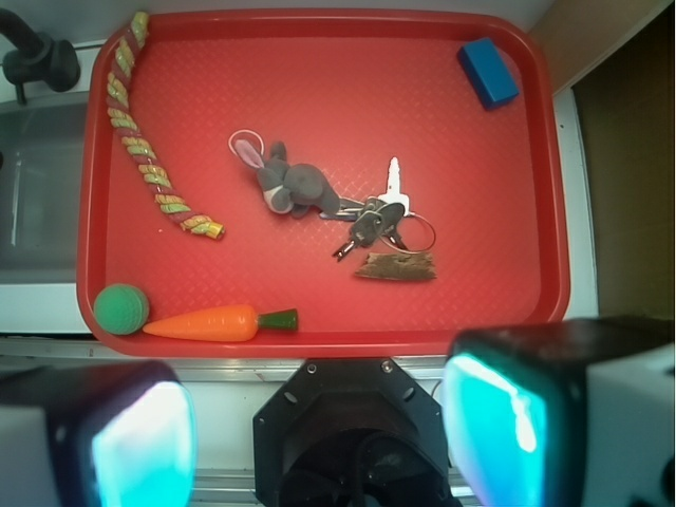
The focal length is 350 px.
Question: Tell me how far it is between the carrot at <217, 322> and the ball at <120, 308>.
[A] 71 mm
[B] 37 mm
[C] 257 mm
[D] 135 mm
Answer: [A] 71 mm

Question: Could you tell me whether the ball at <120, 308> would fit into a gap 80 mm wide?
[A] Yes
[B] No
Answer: [A] Yes

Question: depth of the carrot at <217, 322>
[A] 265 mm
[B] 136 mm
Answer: [A] 265 mm

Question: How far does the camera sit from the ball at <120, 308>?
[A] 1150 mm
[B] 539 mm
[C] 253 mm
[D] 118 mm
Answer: [C] 253 mm

